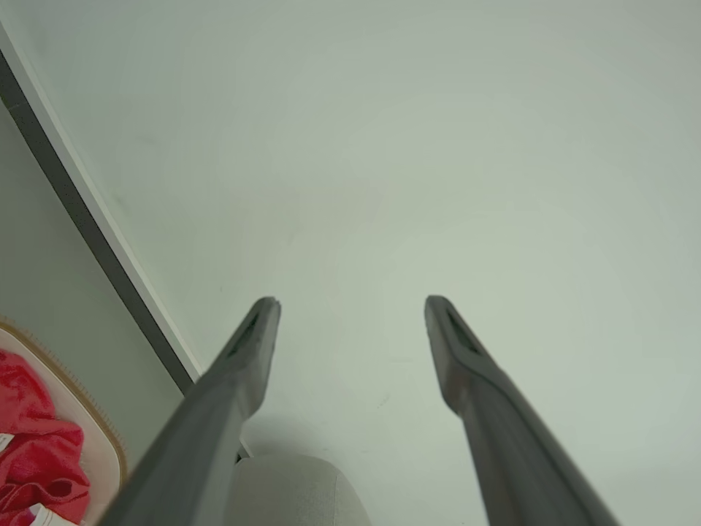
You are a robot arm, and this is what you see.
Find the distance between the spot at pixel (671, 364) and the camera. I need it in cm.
72.0cm
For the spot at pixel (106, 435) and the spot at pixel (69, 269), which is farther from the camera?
The spot at pixel (69, 269)
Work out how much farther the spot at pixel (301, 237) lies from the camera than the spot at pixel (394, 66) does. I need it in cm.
10.7cm
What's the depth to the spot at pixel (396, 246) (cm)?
62.5cm
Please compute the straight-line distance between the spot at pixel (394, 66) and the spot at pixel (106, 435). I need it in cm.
61.6cm
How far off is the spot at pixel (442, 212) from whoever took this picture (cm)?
60.0cm
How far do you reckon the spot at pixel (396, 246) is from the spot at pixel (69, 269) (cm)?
55.1cm
